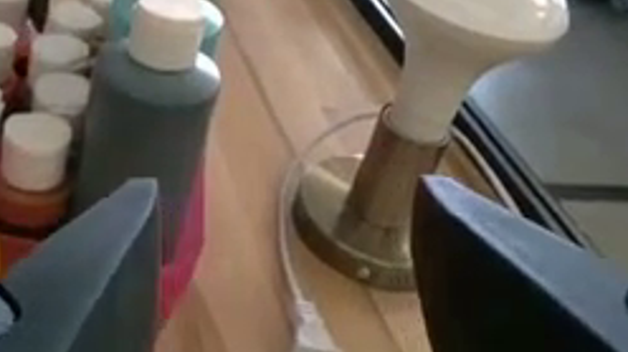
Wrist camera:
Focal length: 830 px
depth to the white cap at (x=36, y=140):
12.7 in
